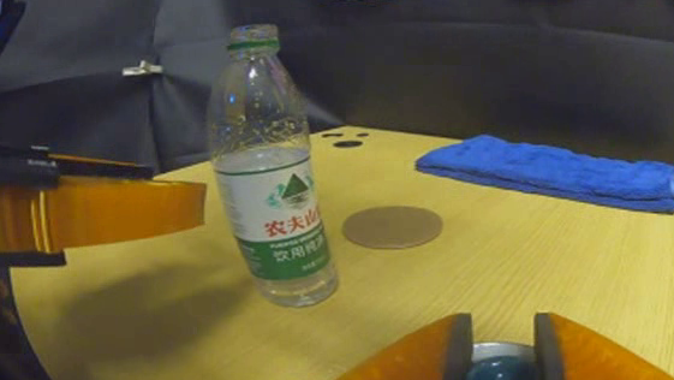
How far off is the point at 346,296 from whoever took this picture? 0.297 m
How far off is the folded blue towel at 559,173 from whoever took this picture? 0.418 m
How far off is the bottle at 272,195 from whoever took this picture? 0.245 m
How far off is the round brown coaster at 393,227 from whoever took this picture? 0.395 m
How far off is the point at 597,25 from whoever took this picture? 0.391 m
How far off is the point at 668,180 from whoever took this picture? 0.332 m
